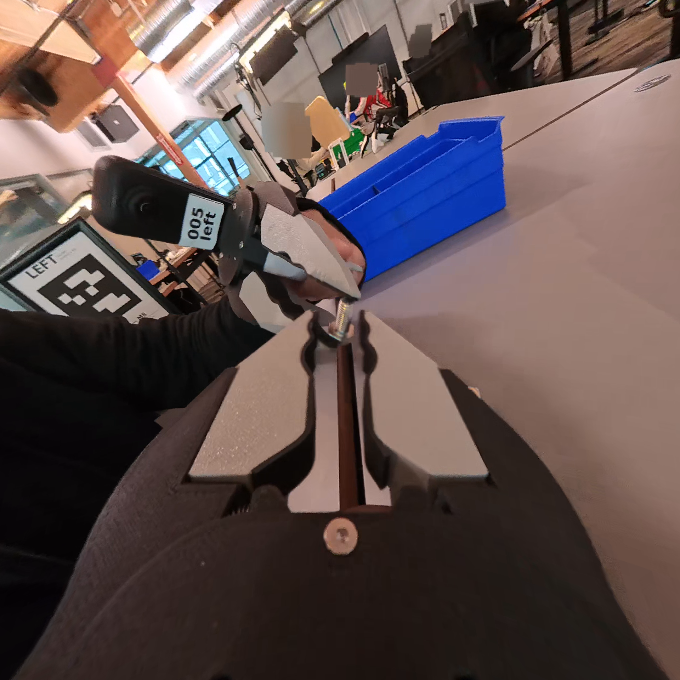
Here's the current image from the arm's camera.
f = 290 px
the nut @ [340, 334] camera depth ... 5.6 inches
the point at [402, 302] camera depth ... 13.6 inches
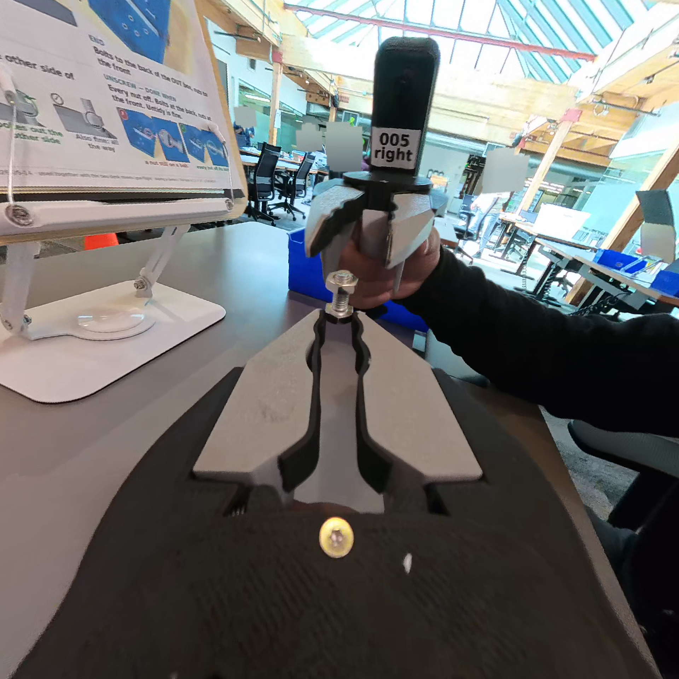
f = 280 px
the bolt @ [341, 298] camera depth ... 5.3 inches
the point at [197, 479] camera depth ... 2.5 inches
